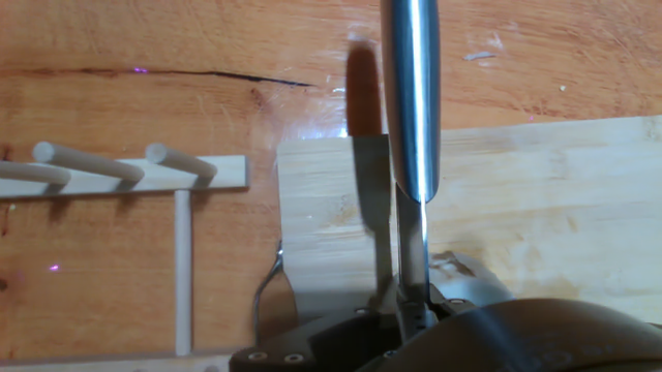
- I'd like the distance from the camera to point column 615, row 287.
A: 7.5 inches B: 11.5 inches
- B: 11.5 inches
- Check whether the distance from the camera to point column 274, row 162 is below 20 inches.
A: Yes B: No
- A: Yes
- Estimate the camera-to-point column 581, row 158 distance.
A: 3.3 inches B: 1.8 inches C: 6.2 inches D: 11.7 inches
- D: 11.7 inches
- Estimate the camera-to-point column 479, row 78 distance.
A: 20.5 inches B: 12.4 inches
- B: 12.4 inches
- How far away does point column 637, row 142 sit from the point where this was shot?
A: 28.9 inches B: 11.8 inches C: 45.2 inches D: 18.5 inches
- B: 11.8 inches
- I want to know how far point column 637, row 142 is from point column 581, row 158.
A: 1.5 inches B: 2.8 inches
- A: 1.5 inches
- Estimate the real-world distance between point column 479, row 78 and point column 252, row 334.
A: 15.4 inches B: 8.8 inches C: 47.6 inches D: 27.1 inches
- B: 8.8 inches
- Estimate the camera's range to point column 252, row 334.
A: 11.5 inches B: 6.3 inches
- A: 11.5 inches
